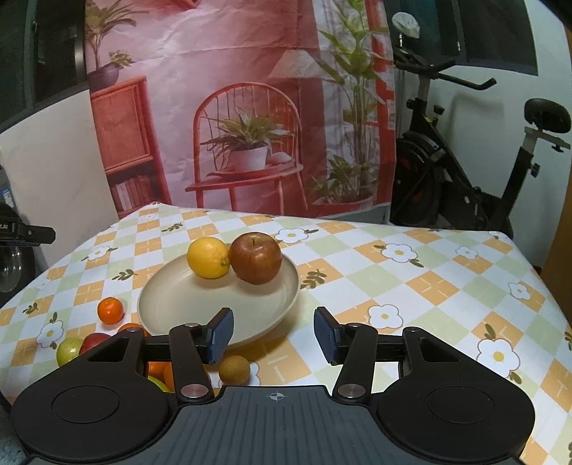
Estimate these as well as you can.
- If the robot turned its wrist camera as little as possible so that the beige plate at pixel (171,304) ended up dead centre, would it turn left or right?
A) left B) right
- A) left
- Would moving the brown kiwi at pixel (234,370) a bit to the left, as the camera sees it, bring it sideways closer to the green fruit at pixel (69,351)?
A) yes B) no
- A) yes
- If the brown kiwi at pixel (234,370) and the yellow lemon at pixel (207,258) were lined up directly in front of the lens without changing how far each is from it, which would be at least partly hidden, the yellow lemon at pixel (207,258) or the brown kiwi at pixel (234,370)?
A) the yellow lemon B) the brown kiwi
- A) the yellow lemon
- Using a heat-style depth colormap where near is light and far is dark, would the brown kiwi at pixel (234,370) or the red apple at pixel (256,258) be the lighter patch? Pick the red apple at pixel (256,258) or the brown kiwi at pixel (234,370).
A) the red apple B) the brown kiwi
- B) the brown kiwi
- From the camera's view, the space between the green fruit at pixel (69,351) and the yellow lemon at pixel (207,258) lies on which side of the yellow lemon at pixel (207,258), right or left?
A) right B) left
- B) left
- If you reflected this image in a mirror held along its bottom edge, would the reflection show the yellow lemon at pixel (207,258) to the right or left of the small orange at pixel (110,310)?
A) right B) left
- A) right
